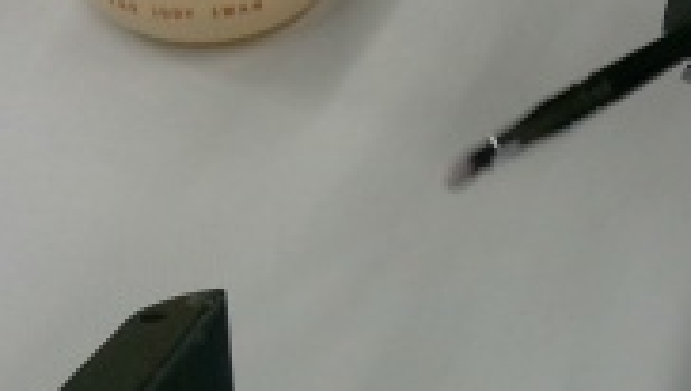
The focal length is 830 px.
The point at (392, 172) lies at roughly 27.0 cm from the camera.
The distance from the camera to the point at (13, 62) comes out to 31.5 cm.
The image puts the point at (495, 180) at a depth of 26.5 cm.
